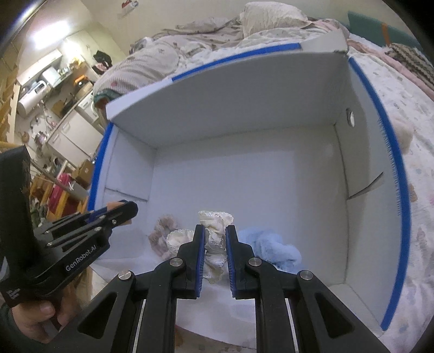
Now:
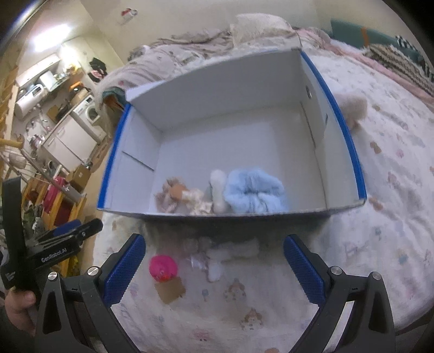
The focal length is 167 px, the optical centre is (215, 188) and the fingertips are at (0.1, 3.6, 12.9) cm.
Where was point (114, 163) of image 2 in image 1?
[96, 200]
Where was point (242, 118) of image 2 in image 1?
[255, 141]
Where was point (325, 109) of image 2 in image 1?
[380, 158]
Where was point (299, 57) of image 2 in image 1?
[345, 66]
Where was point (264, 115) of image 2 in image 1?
[286, 139]
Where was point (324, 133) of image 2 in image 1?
[368, 191]
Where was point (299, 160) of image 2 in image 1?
[326, 212]
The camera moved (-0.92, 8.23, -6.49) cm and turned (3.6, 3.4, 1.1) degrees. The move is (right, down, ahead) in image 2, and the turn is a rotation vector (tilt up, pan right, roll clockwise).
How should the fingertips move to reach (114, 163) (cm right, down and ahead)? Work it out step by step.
Same point in image 1: (96, 200)
Lens distortion: too large to triangulate
Estimated depth ≈ 25.0 cm
Right of the camera ≈ -17.5 cm
Down from the camera ≈ -4.3 cm
From the fingertips = (right, down, depth) - fingertips = (-17.5, -4.3, 25.0) - (0.1, 3.6, 12.9) = (-17.6, -7.9, 12.1) cm
Between the fingers? no
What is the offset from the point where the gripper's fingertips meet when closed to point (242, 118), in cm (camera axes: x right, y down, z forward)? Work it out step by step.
Same point in image 1: (255, 141)
Lens distortion: too large to triangulate
Estimated depth ≈ 30.4 cm
Right of the camera ≈ 5.1 cm
Down from the camera ≈ -13.6 cm
From the fingertips = (right, down, depth) - fingertips = (5.1, -13.6, 30.4) - (0.1, 3.6, 12.9) = (5.0, -17.2, 17.5) cm
Between the fingers? no
